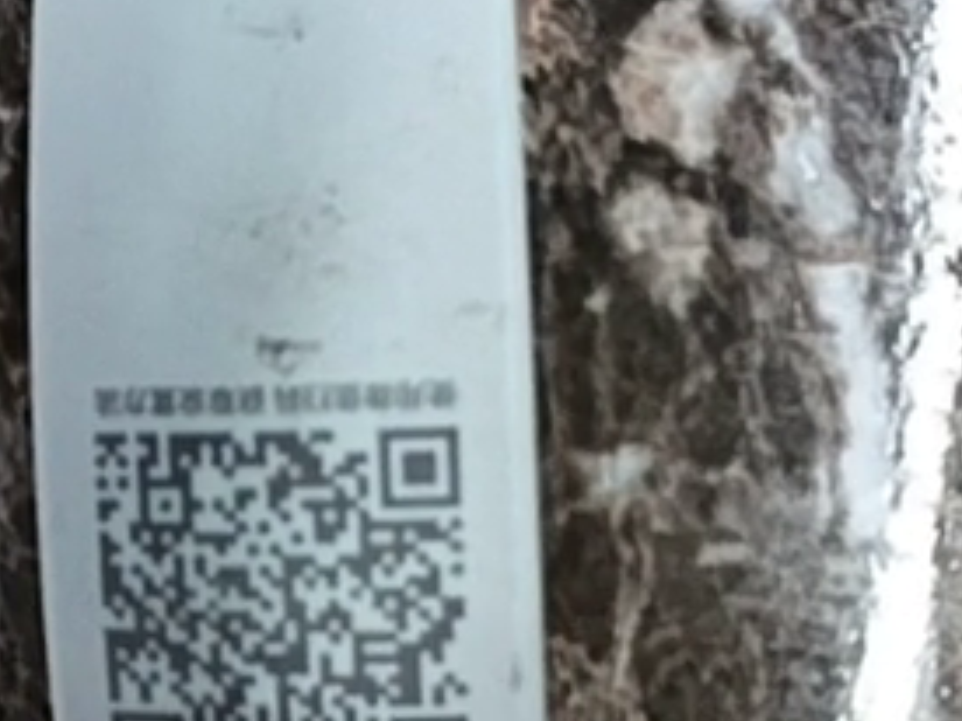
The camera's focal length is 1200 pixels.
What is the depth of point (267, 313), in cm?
7.8
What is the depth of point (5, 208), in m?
0.102
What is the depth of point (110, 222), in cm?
7.9
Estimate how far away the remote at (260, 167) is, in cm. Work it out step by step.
Real size: about 3.4 cm
Opposite edges: (32, 176), (521, 157)
Apparent size = sqrt((521 - 32)^2 + (176 - 157)^2) = 489 px
Distance from the camera = focal length * real size / apparent size = 1200 * 3.4 / 489 = 8.3 cm
